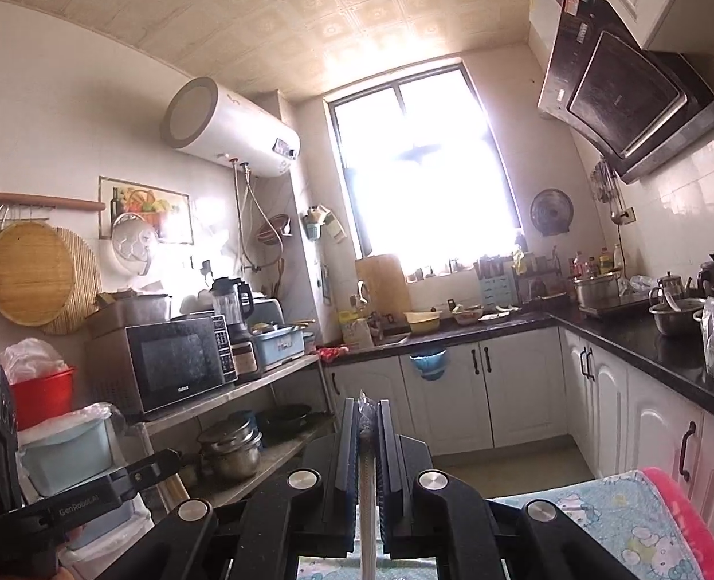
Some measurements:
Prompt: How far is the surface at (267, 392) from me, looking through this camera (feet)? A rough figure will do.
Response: 6 feet

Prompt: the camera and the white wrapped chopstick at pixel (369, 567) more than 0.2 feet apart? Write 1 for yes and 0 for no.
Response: 1

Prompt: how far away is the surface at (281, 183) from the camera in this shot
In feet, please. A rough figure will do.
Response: 7 feet

